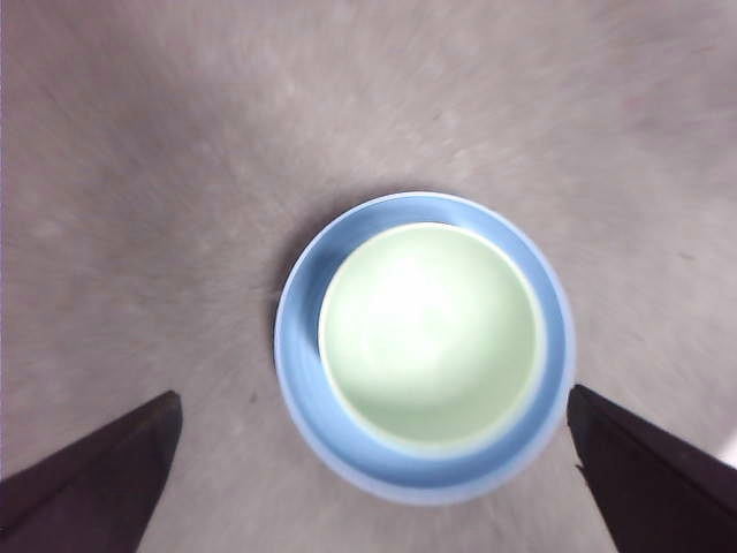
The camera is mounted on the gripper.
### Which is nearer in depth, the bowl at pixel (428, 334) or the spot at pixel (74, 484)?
Comparing the bowl at pixel (428, 334) and the spot at pixel (74, 484), the smaller distance from the camera belongs to the spot at pixel (74, 484).

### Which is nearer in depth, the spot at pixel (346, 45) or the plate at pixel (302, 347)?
Comparing the spot at pixel (346, 45) and the plate at pixel (302, 347), the smaller distance from the camera belongs to the plate at pixel (302, 347).

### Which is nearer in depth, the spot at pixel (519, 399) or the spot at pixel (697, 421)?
Comparing the spot at pixel (519, 399) and the spot at pixel (697, 421), the smaller distance from the camera belongs to the spot at pixel (519, 399).

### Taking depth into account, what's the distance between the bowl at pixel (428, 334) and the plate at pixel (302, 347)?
The bowl at pixel (428, 334) and the plate at pixel (302, 347) are 9 cm apart.

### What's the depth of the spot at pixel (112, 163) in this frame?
The range from the camera to the spot at pixel (112, 163) is 35 cm.

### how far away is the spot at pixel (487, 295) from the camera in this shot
In camera coordinates, the spot at pixel (487, 295) has a depth of 35 cm.

